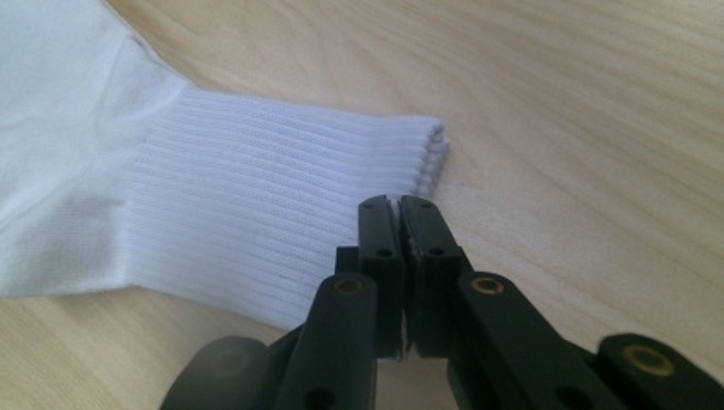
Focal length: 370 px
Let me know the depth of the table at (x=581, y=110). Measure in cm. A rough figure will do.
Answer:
It's 12 centimeters away.
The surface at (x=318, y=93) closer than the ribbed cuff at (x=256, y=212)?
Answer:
no
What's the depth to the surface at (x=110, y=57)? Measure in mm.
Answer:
About 148 millimeters.
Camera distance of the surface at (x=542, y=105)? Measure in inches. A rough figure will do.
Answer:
Approximately 5 inches.
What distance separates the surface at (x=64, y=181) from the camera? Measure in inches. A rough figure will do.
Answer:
Its depth is about 5 inches.
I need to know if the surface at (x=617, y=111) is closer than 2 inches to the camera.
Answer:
no
